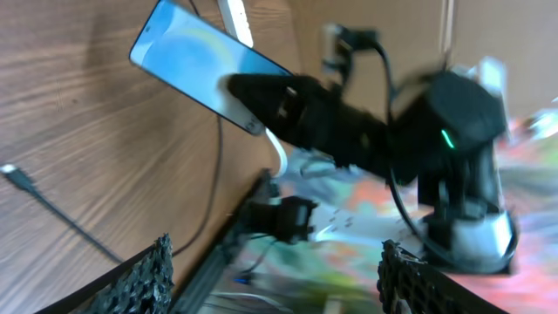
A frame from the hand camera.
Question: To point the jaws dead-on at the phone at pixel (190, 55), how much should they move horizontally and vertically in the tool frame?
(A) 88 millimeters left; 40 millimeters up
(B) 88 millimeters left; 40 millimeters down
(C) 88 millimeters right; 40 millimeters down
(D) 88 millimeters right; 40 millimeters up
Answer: A

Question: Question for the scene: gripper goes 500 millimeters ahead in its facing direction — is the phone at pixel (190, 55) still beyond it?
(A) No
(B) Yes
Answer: A

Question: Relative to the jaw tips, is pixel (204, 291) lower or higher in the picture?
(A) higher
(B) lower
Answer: B

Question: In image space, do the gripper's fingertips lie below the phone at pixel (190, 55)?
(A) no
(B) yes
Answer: B

